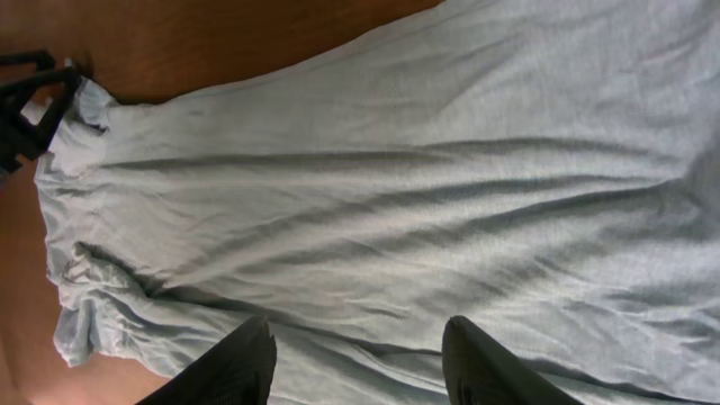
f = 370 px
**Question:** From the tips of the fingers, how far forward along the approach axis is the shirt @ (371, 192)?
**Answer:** about 12.9 cm

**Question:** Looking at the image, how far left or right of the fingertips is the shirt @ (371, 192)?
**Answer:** 0.8 cm right

